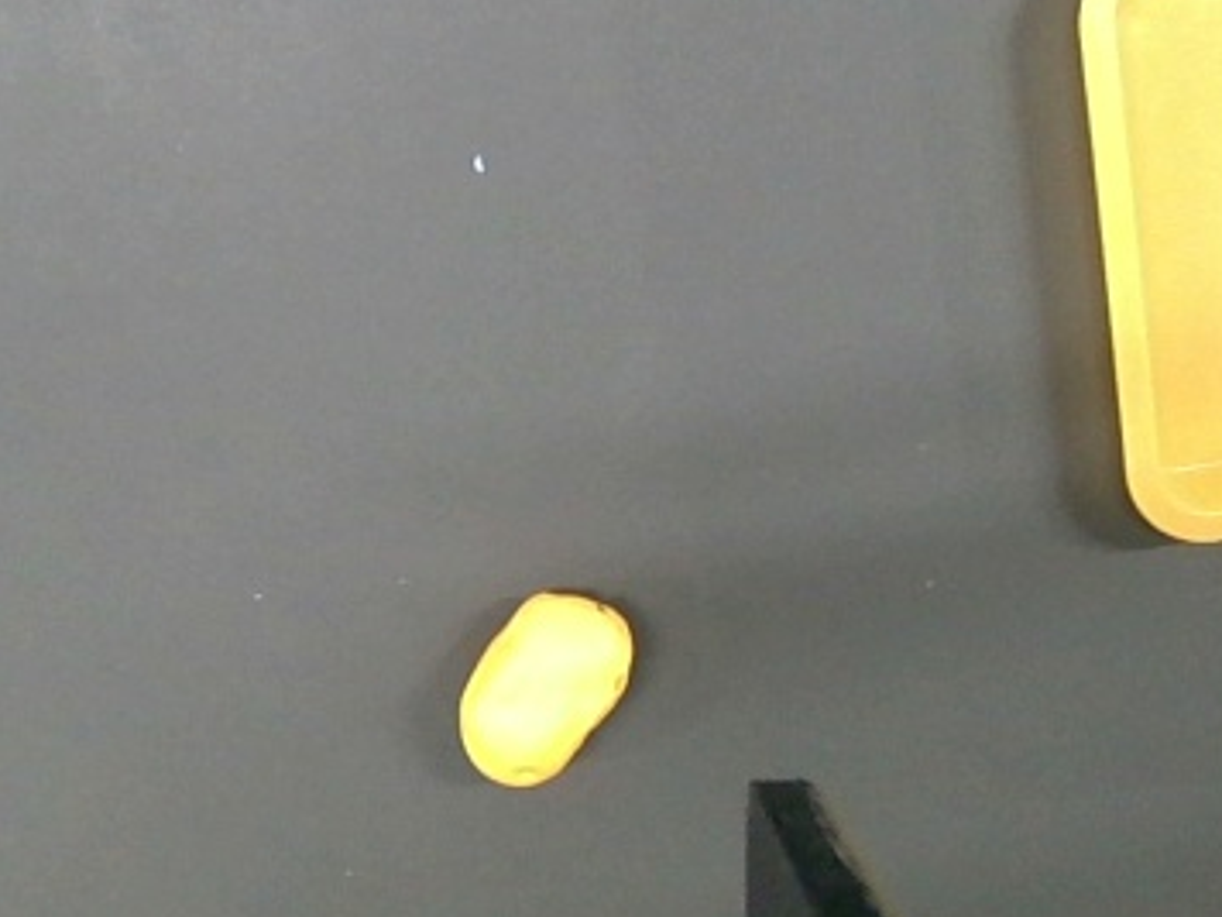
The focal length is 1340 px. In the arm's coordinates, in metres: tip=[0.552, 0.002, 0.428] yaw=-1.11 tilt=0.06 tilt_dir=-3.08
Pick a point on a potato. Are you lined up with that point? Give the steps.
Potato: at (540, 685)
Spot straight below the gripper: (448, 365)
Offset right in the image ~ 0.038 m
Offset up in the image ~ -0.136 m
Image right, in the arm's axes = (cos(yaw), sin(yaw)) = (cos(-1.11), sin(-1.11)) = (0.445, -0.896)
Image up, in the arm's axes = (-sin(yaw), cos(yaw)) = (0.896, 0.445)
Move = offset right * image right + offset up * image up = 0.038 * (0.445, -0.896) + (-0.136) * (0.896, 0.445) = (-0.105, -0.095) m
Goal = tip + move = (0.552, 0.002) + (-0.105, -0.095) = (0.447, -0.093) m
Distance to move = sqrt((-0.105)**2 + (-0.095)**2) = 0.142 m
Lined up (within 0.02 m)? 0.142 >= 0.02, so no
